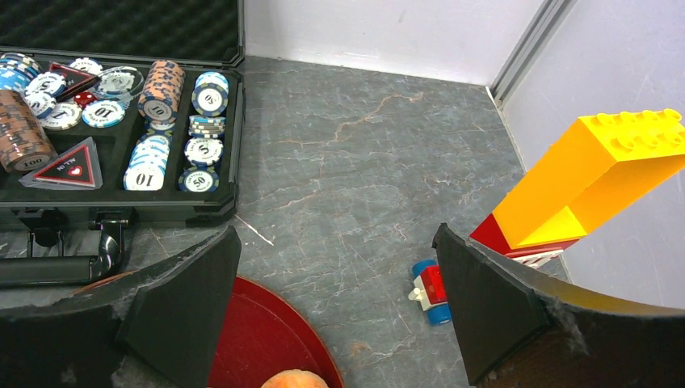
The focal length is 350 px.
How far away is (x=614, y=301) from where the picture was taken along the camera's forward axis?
0.072 metres

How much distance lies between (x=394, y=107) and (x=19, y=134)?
44.4cm

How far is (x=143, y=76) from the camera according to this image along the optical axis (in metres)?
0.414

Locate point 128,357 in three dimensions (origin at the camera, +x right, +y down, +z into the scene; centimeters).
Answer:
(-4.4, 3.4, 7.2)

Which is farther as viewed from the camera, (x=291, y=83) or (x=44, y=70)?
(x=291, y=83)

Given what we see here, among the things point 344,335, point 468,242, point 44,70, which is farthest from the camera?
point 44,70

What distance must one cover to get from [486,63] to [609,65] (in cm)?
20.3

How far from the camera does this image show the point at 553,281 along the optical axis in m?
0.088

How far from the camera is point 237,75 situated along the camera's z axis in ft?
1.461

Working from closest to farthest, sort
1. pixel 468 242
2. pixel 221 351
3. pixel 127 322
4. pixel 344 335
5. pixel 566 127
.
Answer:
1. pixel 127 322
2. pixel 468 242
3. pixel 221 351
4. pixel 344 335
5. pixel 566 127

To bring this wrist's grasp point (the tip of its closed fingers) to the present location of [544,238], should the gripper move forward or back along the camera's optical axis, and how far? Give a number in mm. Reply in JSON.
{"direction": "forward", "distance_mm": 97}

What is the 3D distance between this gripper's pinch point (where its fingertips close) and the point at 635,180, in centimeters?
19.5

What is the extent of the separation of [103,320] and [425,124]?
511mm

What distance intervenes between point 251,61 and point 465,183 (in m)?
0.374

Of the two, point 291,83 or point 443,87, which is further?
point 443,87

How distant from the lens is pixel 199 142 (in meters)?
0.376

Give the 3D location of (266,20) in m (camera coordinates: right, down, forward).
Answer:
(-0.114, -0.268, 0.534)

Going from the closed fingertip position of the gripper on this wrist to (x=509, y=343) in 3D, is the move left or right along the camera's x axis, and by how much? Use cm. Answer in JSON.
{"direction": "right", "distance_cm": 4.3}

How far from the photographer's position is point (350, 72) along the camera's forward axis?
57.2cm

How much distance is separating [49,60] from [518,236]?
0.526 metres

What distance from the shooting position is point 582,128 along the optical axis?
18.4 cm

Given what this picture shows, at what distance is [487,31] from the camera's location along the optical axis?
564 millimetres

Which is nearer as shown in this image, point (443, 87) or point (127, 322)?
point (127, 322)

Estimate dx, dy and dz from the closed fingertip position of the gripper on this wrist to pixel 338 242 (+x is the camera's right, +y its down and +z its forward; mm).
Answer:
(-1, 35, 239)

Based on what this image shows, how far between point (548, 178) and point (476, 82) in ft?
1.575

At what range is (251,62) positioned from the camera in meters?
0.546

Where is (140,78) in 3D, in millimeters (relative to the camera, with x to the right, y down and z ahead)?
(-237, -137, 408)
